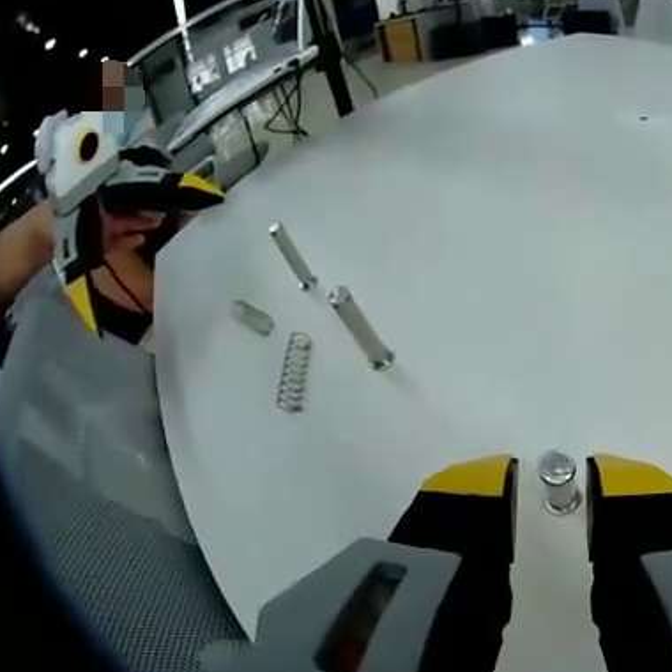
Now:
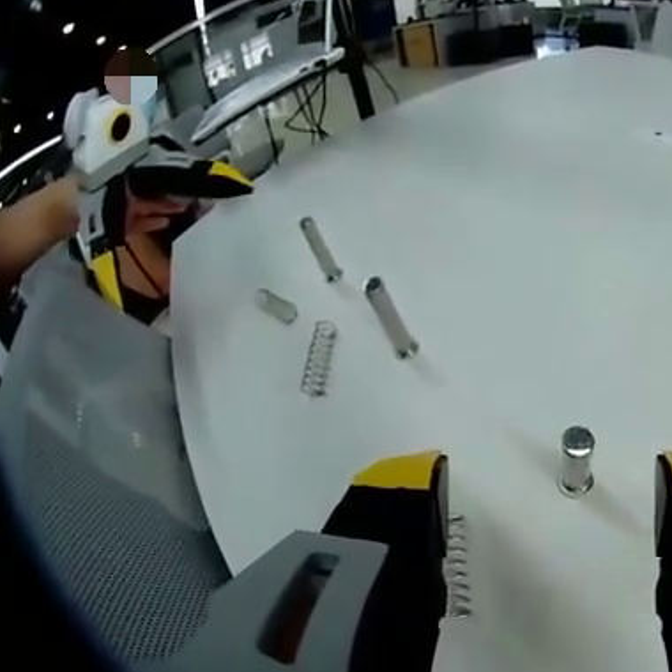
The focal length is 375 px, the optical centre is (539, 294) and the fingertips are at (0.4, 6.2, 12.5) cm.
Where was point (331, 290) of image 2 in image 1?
[307, 298]
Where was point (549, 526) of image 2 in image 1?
[531, 539]
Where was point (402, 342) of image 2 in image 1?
[376, 352]
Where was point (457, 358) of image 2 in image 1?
[433, 365]
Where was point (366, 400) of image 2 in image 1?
[343, 414]
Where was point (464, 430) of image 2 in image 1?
[441, 441]
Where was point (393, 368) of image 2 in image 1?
[368, 379]
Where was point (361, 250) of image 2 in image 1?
[338, 253]
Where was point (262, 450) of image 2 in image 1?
[245, 468]
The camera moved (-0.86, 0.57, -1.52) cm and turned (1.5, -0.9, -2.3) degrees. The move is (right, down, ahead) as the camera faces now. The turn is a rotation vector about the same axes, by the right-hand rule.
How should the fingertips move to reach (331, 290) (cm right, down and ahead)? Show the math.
In image 1: (307, 298)
Lens distortion: too large to triangulate
Depth by eye ≈ 27.0 cm
Right of the camera ≈ -16.8 cm
Down from the camera ≈ -0.3 cm
From the fingertips = (right, down, depth) − fingertips = (-16.8, -0.3, 27.0) − (0.4, 6.2, 12.5) = (-17.2, -6.5, 14.5) cm
Would closing now pinch that exact spot? no
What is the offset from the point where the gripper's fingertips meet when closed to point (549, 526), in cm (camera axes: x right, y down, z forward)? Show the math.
In image 1: (531, 539)
Lens distortion: too large to triangulate
Depth by eye ≈ 15.0 cm
Right of the camera ≈ 0.4 cm
Down from the camera ≈ 10.8 cm
From the fingertips = (right, down, depth) − fingertips = (0.4, 10.8, 15.0) − (0.4, 6.2, 12.5) = (0.0, 4.6, 2.5) cm
Would closing now pinch that exact spot? no
